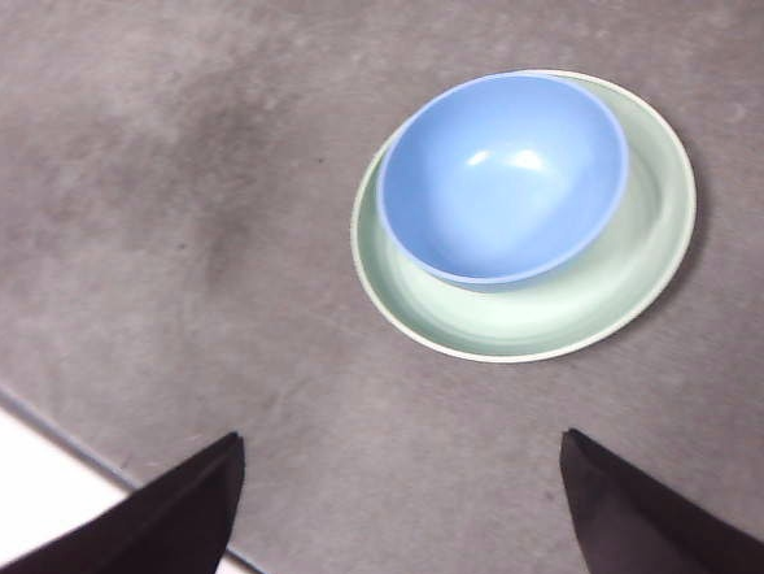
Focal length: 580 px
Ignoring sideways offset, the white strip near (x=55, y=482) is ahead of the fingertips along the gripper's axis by 21.9 cm.
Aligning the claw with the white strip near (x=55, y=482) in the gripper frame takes 23.1 cm to the left and 17.6 cm down.
